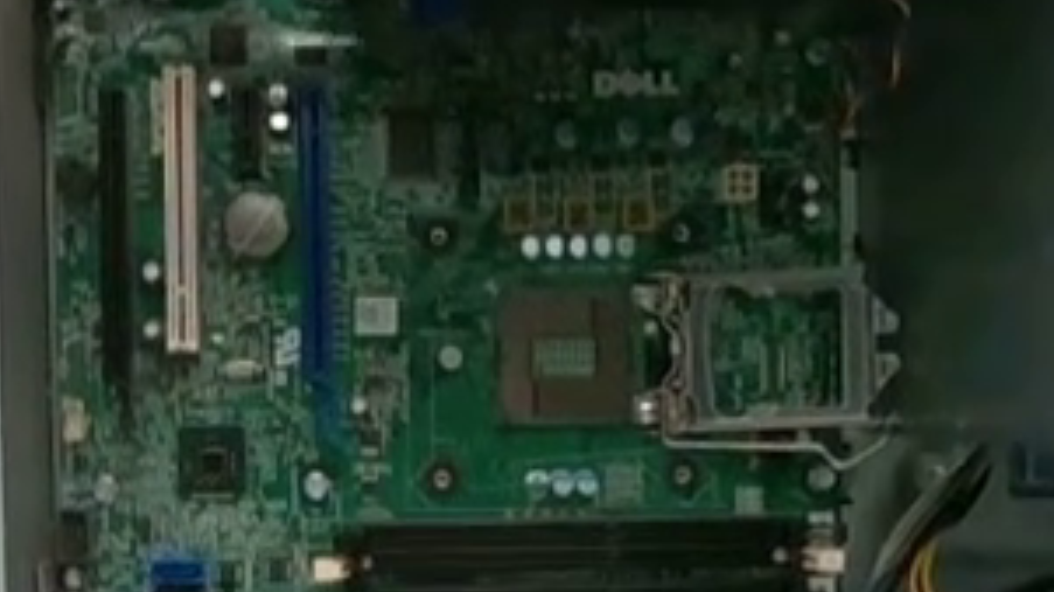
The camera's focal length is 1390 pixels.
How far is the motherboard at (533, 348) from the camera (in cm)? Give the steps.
True span ≈ 24.9 cm
Opposite edges: (54, 344), (881, 351)
Span in the image = √((881 - 54)² + (351 - 344)²) = 827 px
Distance from the camera = focal length · true span / span in the image = 1390 · 24.9 / 827 = 41.9 cm
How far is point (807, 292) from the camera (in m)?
0.427
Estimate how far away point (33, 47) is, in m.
0.423
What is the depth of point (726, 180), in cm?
41.7
